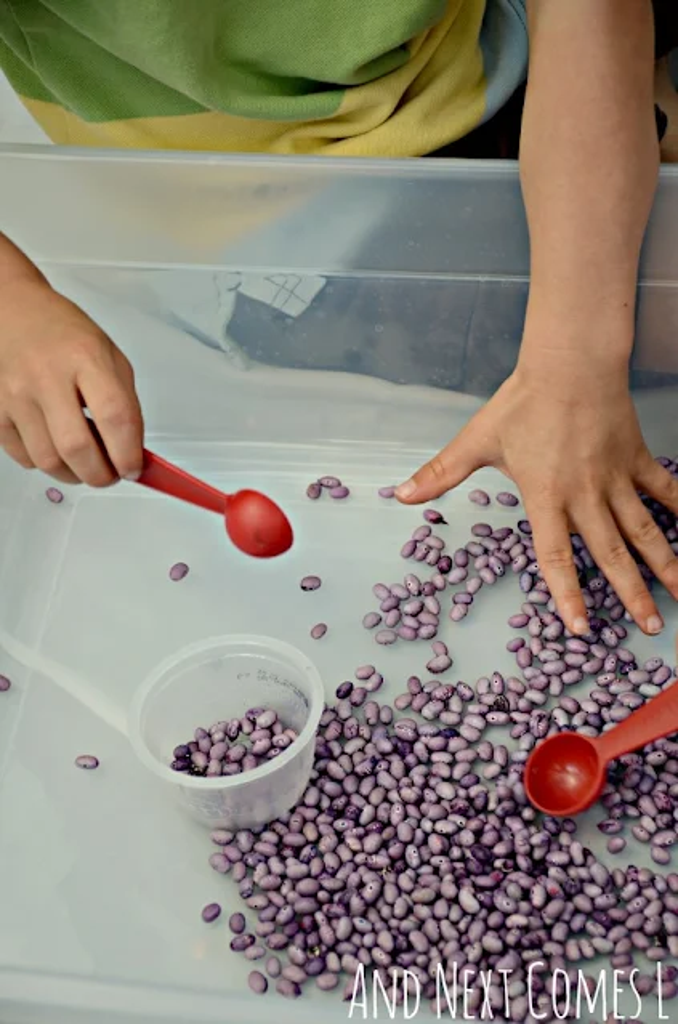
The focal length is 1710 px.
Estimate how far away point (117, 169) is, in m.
0.730
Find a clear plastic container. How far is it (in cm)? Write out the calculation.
Pixel: (228, 697)
Edges: (220, 638), (244, 827)
Apparent span = √((244 − 220)² + (827 − 638)²) = 191 px
Real span ≈ 7.8 cm
Distance = focal length × real span / apparent span = 1710 × 7.8 / 191 = 69.8 cm
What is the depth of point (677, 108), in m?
0.794
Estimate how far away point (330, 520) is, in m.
0.786
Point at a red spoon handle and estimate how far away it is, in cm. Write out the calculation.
Pixel: (180, 484)
Edges: (145, 467), (225, 507)
Apparent span = √((225 − 145)² + (507 − 467)²) = 89 px
Real span ≈ 3.4 cm
Distance = focal length × real span / apparent span = 1710 × 3.4 / 89 = 65.3 cm
